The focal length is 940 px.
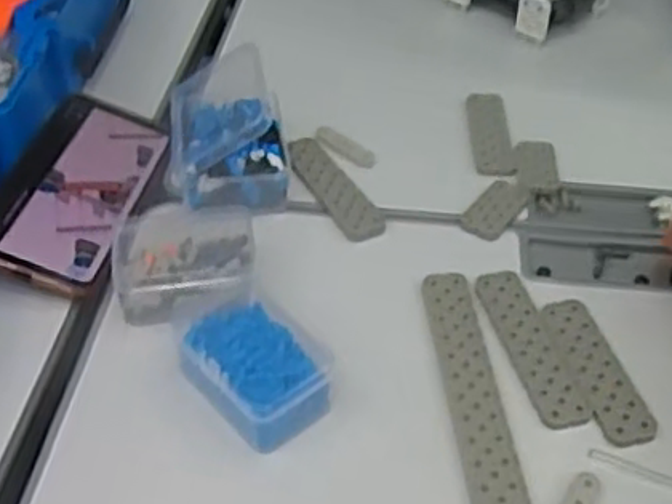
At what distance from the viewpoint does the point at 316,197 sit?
0.569 m

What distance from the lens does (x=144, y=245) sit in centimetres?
51.7

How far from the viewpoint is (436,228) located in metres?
0.550

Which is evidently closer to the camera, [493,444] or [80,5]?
[493,444]

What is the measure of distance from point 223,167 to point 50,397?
172 millimetres

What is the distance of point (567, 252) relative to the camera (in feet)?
1.794

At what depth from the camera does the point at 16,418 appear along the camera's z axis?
17.75 inches

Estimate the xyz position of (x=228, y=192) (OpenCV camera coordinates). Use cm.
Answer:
(-6.3, -3.5, 54.9)

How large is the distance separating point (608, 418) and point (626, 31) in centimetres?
40.0

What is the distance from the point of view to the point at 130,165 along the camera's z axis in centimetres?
58.1

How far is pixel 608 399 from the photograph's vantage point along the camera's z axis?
0.461 m

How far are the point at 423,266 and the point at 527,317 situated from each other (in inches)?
2.54

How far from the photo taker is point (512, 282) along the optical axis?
0.517 meters

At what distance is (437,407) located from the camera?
1.506 ft

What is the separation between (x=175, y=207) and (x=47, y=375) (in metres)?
0.132

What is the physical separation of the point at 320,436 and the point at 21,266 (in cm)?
18.2

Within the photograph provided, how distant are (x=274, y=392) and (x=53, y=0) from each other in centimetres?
34.4

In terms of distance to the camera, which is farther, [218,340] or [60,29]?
[60,29]

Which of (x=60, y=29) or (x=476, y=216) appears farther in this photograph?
(x=60, y=29)

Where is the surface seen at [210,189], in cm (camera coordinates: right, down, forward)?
(-7.4, -3.7, 55.0)

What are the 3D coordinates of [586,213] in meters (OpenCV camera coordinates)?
(0.152, -0.023, 0.571)

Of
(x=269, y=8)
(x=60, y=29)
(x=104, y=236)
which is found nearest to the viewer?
(x=104, y=236)

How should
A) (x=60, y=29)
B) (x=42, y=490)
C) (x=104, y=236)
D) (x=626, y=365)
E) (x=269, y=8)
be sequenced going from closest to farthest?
(x=42, y=490)
(x=626, y=365)
(x=104, y=236)
(x=60, y=29)
(x=269, y=8)
